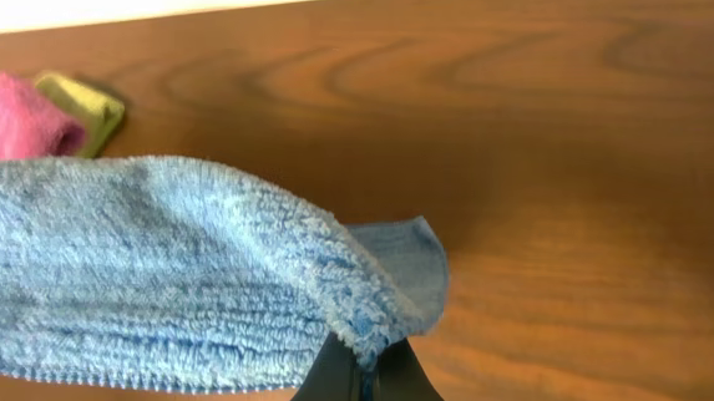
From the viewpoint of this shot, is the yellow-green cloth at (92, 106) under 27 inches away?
yes

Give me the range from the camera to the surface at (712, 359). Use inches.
about 9.3 inches

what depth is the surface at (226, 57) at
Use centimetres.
about 43.2 centimetres

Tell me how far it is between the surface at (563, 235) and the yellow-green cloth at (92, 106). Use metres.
about 0.469 metres

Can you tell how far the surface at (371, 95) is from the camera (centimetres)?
about 36.3 centimetres

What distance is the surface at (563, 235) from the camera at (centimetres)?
about 28.0 centimetres

